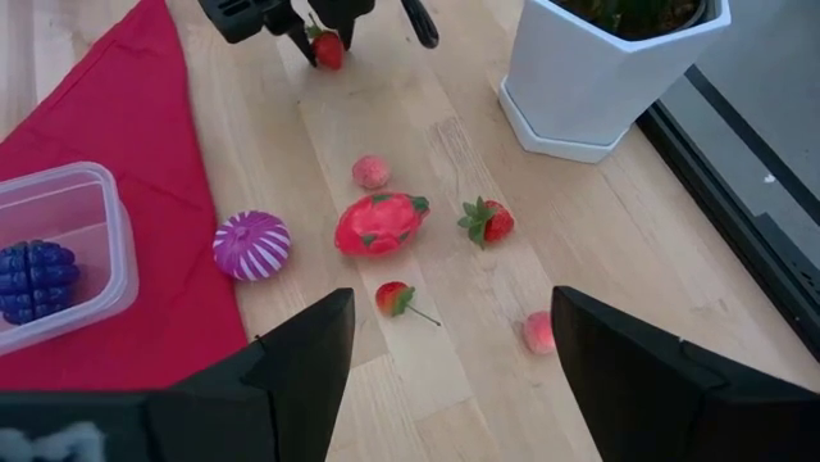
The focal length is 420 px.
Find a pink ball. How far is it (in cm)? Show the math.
Position in the image: (372, 168)
Opposite edges: (352, 171), (390, 171)
Size in pixels = 390 − 352 = 38 px
True size ≈ 3.2 cm
Distance from the camera = focal length × true size ÷ size in pixels = 420 × 3.2 ÷ 38 = 35.4 cm
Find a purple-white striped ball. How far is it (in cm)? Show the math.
Position in the image: (251, 243)
Opposite edges: (216, 238), (287, 253)
Size in pixels = √((287 − 216)² + (253 − 238)²) = 73 px
True size ≈ 5.2 cm
Distance from the camera = focal length × true size ÷ size in pixels = 420 × 5.2 ÷ 73 = 29.9 cm
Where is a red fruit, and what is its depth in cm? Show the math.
Position in the image: (488, 222)
Opposite edges: (473, 204), (501, 239)
Size in pixels = √((501 − 473)² + (239 − 204)²) = 45 px
True size ≈ 3.6 cm
Distance from the camera = focal length × true size ÷ size in pixels = 420 × 3.6 ÷ 45 = 33.6 cm
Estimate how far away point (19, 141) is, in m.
0.374
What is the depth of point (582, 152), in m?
0.368
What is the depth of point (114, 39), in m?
0.429
